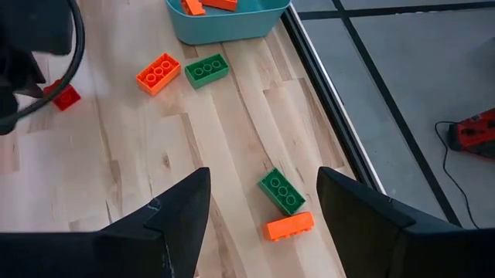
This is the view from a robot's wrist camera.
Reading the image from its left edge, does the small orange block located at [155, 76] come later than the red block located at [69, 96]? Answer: yes
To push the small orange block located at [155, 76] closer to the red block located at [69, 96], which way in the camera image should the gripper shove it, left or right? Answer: left
